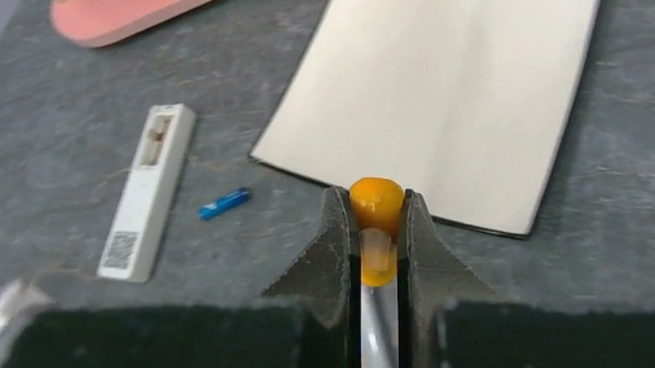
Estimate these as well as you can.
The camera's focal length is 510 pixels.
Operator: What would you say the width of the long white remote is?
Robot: 40 mm
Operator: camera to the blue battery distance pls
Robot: 384 mm
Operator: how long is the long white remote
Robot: 147 mm
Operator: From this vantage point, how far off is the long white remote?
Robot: 382 mm
